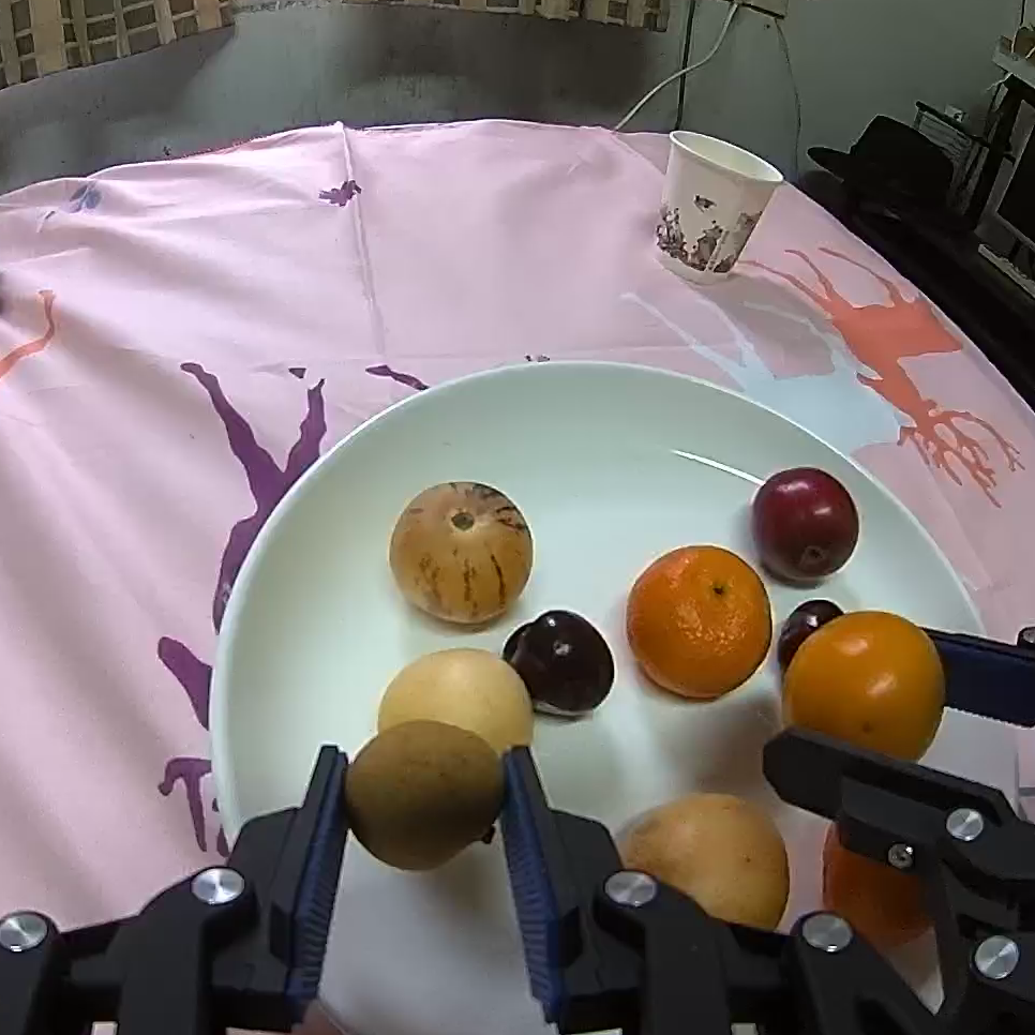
Operator: If the wrist turned the camera toward the smooth orange fruit at <864, 685>, would it be turning right or left?
Robot: right
Operator: Looking through the camera, which side of the smooth orange fruit at <864, 685> does the pale pear at <456, 695> not sit on, left or right?
Robot: right
Operator: To separate the red plum at <805, 522> from the striped melon at <462, 551> by inserting the gripper between them, on which side of the striped melon at <462, 551> does it enter in the image, right or left?
Robot: right
Operator: Would the brown kiwi at <422, 795> have a bigger row number than the paper cup at <717, 208> in an image array where row 0 is the top?
Robot: yes
